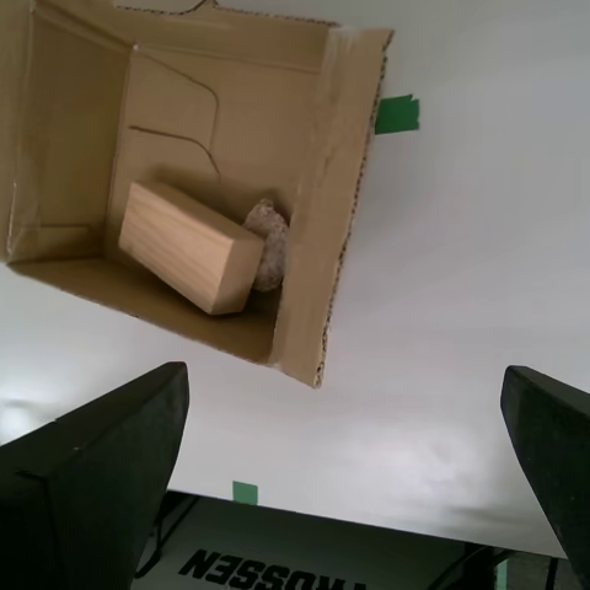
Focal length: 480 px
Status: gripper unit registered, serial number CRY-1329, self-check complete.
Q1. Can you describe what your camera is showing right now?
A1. I see an open cardboard box on a white surface, with a wooden block and a rough, greyish-brown lump that looks like a rock inside it. Pieces of green tape are stuck to the surface, and the dark fingers of my gripper show at the lower left and right. At the bottom edge, past the surface, there is some lettering on a dark grey background.

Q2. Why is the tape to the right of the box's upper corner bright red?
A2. It isn't red; it's green.

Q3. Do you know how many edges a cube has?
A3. Twelve edges.

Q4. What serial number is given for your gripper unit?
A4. The gripper unit's serial number is CRY-1329.

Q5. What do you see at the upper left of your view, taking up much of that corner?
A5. An open cardboard box.

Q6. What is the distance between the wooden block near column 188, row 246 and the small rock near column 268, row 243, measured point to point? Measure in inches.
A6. Around 2.3 inches.

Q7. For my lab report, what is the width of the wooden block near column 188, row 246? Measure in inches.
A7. I'd estimate 2.6 inches.

